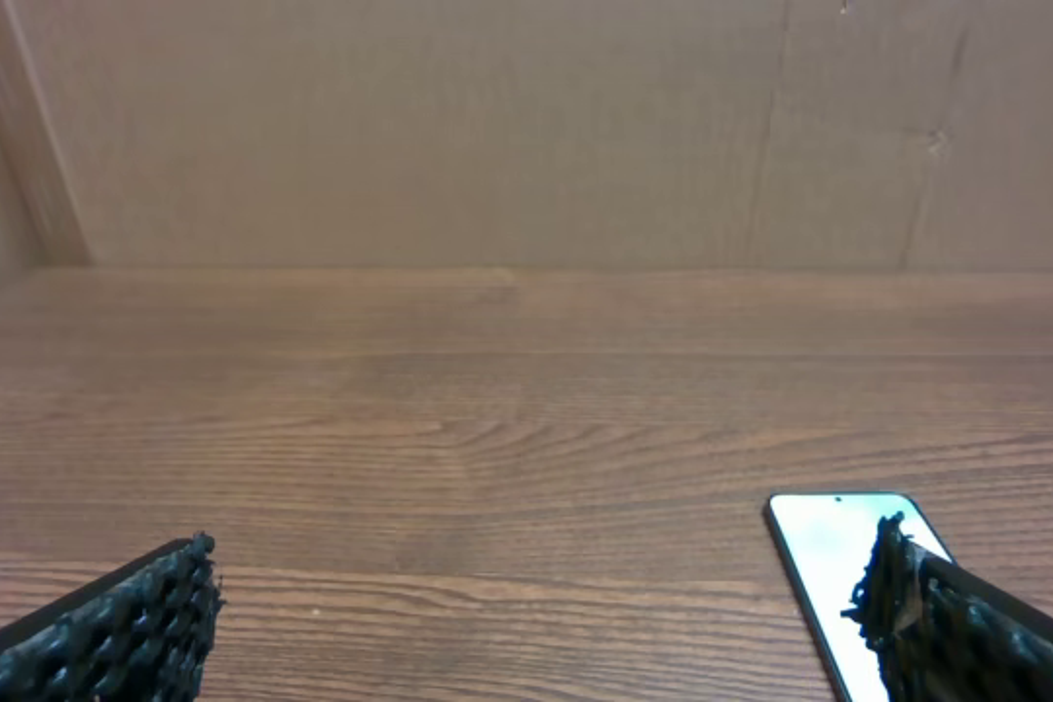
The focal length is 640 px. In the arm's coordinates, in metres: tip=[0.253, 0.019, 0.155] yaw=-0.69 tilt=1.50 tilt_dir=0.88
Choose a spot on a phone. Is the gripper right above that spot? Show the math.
Phone: pixel (821, 523)
Going straight down, the gripper lands: below the image
Offset right in the image ≈ 0.150 m
Offset up in the image ≈ 0.165 m
Image right, in the arm's axes = (cos(yaw), sin(yaw)) = (cos(-0.69), sin(-0.69)) = (0.771, -0.637)
Image up, in the arm's axes = (-sin(yaw), cos(yaw)) = (0.637, 0.771)
Move = offset right × image right + offset up × image up = 0.150 × (0.771, -0.637) + 0.165 × (0.637, 0.771) = (0.221, 0.032) m
Goal = tip + move = (0.253, 0.019) + (0.221, 0.032) = (0.474, 0.051) m
Length of the move = √(0.221² + 0.032²) = 0.223 m
Lined up (within 0.02 m)? 0.223 ≥ 0.02, so no
